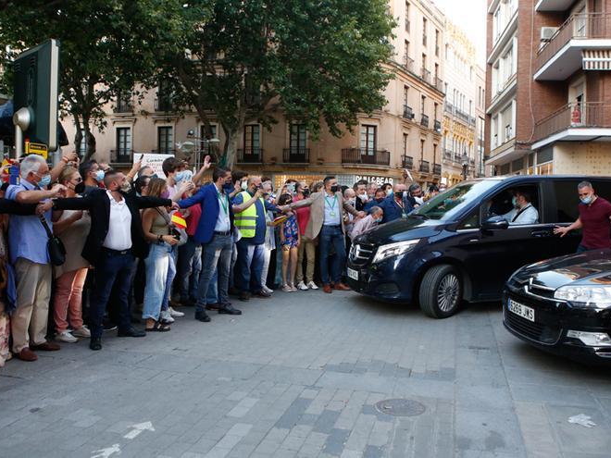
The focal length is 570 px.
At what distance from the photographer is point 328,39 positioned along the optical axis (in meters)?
29.5

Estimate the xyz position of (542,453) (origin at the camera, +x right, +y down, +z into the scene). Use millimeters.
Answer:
(1590, 1506, 3787)

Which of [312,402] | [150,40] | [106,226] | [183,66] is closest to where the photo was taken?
[312,402]

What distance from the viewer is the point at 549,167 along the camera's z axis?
25.2 metres

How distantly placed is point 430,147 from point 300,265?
135ft

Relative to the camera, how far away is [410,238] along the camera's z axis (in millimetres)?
8145

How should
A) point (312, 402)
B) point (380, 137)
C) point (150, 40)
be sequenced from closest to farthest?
point (312, 402)
point (150, 40)
point (380, 137)

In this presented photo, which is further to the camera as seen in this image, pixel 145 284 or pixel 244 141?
pixel 244 141

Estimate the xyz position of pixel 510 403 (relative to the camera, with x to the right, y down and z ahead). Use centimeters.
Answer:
(171, 146, 474)

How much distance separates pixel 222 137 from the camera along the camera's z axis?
42130 millimetres

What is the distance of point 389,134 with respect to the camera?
138ft

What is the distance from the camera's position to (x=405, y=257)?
802 cm

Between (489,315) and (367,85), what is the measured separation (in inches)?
968

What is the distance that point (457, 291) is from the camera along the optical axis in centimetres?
824

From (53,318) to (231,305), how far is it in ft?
8.56

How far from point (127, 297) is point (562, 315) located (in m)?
4.75

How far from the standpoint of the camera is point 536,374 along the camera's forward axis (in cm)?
553

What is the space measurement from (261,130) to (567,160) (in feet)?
75.2

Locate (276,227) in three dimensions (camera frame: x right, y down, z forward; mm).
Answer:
(-534, -34, 10613)

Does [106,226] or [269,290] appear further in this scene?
[269,290]

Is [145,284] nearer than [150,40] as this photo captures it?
Yes

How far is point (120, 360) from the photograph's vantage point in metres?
5.95

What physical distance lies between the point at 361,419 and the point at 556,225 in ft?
18.3
